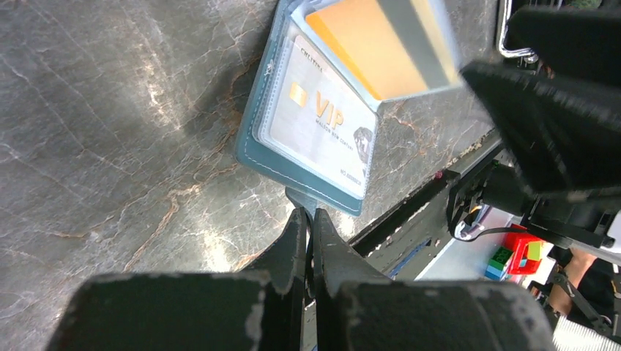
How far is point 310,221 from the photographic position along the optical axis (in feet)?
0.421

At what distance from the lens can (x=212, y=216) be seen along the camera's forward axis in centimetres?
16.5

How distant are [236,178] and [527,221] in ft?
1.306

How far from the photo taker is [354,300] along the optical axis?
33mm

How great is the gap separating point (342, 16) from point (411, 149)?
6.50 inches

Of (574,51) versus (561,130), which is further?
(574,51)

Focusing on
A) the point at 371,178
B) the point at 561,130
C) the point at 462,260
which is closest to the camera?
the point at 561,130

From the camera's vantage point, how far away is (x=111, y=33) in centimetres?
11.0

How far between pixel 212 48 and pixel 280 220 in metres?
0.109

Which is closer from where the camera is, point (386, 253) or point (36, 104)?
point (36, 104)

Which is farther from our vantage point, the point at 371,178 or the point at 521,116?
the point at 371,178

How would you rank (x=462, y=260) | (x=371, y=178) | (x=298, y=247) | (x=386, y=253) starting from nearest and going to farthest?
1. (x=298, y=247)
2. (x=371, y=178)
3. (x=386, y=253)
4. (x=462, y=260)

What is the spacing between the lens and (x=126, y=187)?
0.131m

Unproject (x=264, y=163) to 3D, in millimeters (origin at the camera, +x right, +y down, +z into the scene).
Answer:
(-22, -6, 139)

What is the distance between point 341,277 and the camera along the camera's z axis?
2.94 inches

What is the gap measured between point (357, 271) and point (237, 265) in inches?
5.05

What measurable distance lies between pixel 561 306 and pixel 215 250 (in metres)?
1.643

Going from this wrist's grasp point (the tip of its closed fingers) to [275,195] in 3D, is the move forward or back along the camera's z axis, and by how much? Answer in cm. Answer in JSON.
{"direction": "forward", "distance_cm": 4.3}

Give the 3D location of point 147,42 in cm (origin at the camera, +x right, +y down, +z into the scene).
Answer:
(-6.3, -5.1, 11.8)

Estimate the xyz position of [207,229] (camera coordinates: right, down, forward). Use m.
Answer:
(-0.057, 0.028, 0.166)

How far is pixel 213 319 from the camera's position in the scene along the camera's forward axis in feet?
0.101

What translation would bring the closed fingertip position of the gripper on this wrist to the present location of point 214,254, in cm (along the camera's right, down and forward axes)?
(-5.4, 2.4, 2.5)

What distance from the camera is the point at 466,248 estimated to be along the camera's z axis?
1.821 ft

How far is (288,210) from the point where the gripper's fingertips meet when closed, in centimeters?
5.7

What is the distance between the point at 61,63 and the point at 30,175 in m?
0.040

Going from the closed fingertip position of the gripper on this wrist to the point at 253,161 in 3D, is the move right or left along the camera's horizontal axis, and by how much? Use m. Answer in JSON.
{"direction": "left", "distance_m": 0.024}

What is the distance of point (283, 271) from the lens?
0.079m
